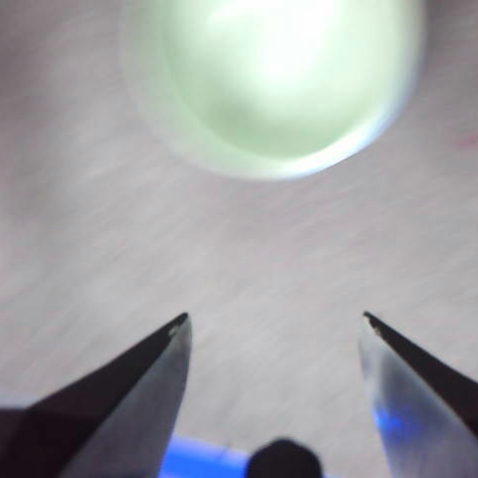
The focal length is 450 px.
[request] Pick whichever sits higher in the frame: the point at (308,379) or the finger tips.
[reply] the finger tips
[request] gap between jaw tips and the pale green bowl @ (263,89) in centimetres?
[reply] 19.3cm
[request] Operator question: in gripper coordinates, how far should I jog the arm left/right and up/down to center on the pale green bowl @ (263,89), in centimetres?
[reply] 0.8cm left, 5.7cm up
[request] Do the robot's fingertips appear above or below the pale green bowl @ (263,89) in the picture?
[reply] below
